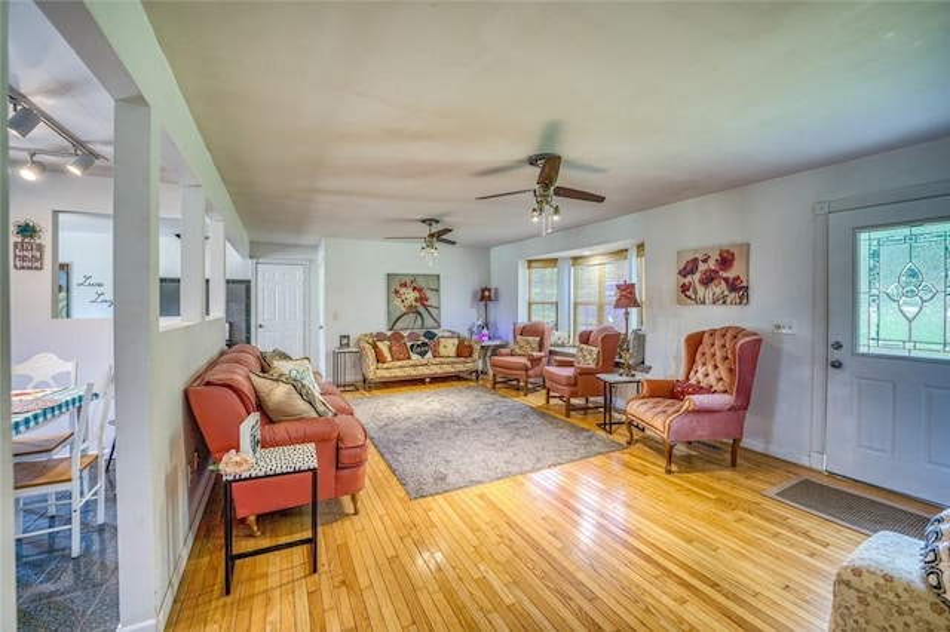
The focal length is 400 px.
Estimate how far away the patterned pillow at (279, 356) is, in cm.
399.0
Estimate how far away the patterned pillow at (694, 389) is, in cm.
360.2
